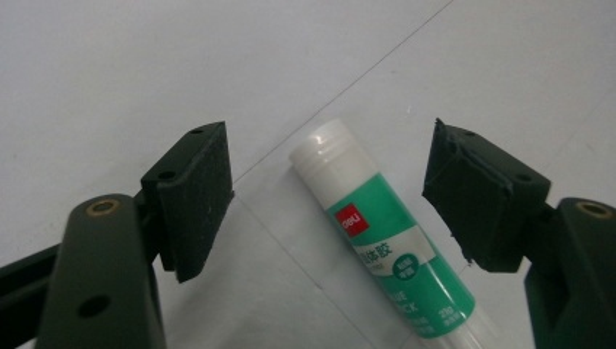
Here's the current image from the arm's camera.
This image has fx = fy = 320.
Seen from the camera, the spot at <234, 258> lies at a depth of 12.2 centimetres.
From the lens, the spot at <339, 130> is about 11.4 centimetres away.
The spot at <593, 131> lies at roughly 15.7 centimetres from the camera.
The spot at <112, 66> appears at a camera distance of 13.3 centimetres.
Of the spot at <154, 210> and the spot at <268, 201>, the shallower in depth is the spot at <154, 210>.
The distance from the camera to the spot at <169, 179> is 7.4 centimetres.
